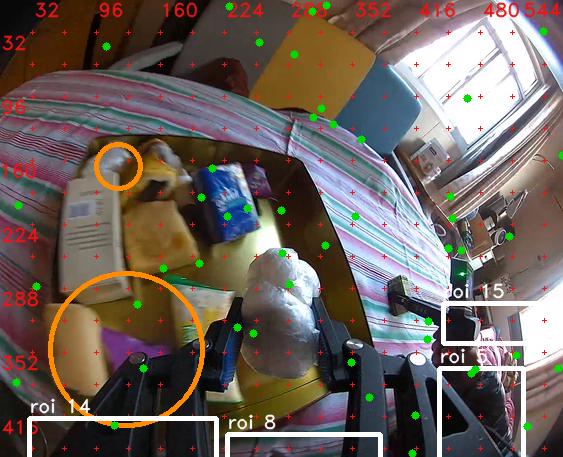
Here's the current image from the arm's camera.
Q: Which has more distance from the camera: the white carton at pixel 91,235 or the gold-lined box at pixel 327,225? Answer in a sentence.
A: Of the gold-lined box at pixel 327,225 and the white carton at pixel 91,235, the more distant from the viewpoint is the gold-lined box.
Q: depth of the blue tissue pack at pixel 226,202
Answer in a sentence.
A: The blue tissue pack at pixel 226,202 appears at a camera distance of 19.5cm.
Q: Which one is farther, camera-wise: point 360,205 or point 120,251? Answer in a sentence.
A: Between point 360,205 and point 120,251, the more distant from the lens is point 360,205.
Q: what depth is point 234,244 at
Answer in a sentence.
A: The range from the camera to point 234,244 is 23.4cm.
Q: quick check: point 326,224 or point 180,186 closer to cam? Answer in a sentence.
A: Of point 326,224 and point 180,186, the lower depth value goes to point 180,186.
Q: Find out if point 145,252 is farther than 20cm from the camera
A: no
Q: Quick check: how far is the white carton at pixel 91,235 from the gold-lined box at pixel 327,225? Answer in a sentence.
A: Taking depth into account, the white carton at pixel 91,235 and the gold-lined box at pixel 327,225 are 23.7cm apart.
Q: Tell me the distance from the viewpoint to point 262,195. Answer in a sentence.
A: From where the picture was taken, point 262,195 is about 25.4cm away.
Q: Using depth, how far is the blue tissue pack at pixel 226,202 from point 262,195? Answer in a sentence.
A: As the crow flies, the blue tissue pack at pixel 226,202 to point 262,195 is 6.9cm.
